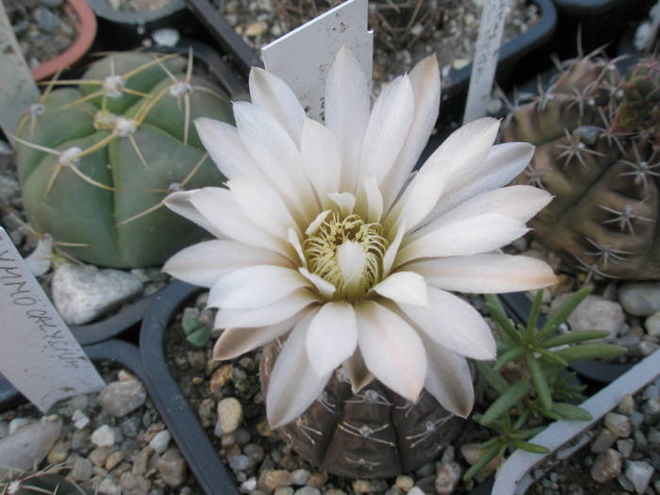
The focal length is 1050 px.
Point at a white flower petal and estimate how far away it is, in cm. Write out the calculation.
Location: (417, 127)
Opposite edges: (387, 208), (434, 54)
Span in pixels = √((434 - 387)² + (208 - 54)²) = 161 px
Physical span ≈ 2.7 cm
Distance = focal length × physical span / span in pixels = 1050 × 2.7 / 161 = 17.6 cm
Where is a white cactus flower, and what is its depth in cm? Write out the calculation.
Location: (356, 236)
Opposite edges: (170, 196), (554, 281)
Span in pixels = √((554 - 170)² + (281 - 196)²) = 393 px
Physical span ≈ 6.2 cm
Distance = focal length × physical span / span in pixels = 1050 × 6.2 / 393 = 16.6 cm
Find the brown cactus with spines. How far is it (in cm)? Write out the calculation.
Location: (366, 426)
Opposite edges: (264, 394), (447, 443)
Span in pixels = √((447 - 264)² + (443 - 394)²) = 189 px
Physical span ≈ 3.6 cm
Distance = focal length × physical span / span in pixels = 1050 × 3.6 / 189 = 20.0 cm
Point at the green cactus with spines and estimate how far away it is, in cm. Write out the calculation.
Location: (596, 167)
Opposite edges: (585, 57), (607, 276)
Span in pixels = √((607 - 585)² + (276 - 57)²) = 220 px
Physical span ≈ 4.7 cm
Distance = focal length × physical span / span in pixels = 1050 × 4.7 / 220 = 22.4 cm
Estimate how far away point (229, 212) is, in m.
0.162
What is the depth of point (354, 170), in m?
0.176
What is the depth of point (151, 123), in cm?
24.1
